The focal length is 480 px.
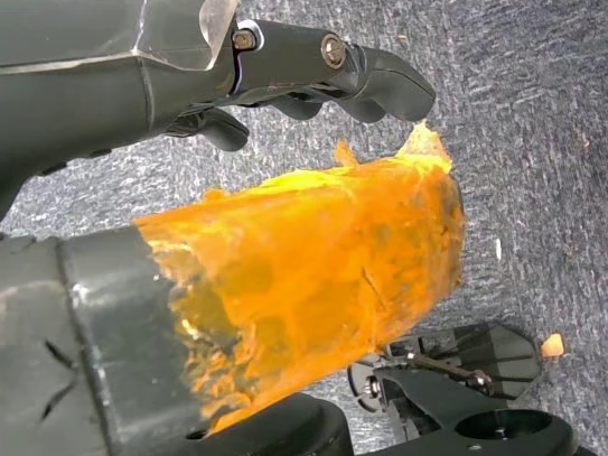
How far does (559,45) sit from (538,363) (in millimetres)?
378

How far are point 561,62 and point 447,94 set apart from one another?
13.6 centimetres

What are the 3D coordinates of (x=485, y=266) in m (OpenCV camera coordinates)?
(0.228, 0.048, 0.606)

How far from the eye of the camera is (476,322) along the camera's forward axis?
606mm

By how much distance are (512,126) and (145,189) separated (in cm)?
60.7

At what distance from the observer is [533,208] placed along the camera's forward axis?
58.1cm

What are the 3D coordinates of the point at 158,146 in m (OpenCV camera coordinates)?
(-0.257, -0.144, 0.857)

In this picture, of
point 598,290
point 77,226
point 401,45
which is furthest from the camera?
point 77,226

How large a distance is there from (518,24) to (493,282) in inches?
12.63

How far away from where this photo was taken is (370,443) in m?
0.66

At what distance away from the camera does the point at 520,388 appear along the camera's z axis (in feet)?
1.87

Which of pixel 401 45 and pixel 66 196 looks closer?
pixel 401 45

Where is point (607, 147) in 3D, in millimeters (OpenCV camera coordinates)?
(345, -92, 545)

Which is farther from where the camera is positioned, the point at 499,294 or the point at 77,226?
the point at 77,226

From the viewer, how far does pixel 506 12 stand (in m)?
0.60

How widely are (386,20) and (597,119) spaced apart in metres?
0.30

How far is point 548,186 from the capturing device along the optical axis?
22.62 inches

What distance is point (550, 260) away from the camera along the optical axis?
1.873ft

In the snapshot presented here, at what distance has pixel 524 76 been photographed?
589 millimetres

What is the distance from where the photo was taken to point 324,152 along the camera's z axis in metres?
0.71

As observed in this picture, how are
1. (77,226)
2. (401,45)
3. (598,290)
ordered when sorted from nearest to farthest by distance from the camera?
(598,290), (401,45), (77,226)

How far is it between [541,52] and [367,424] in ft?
1.73
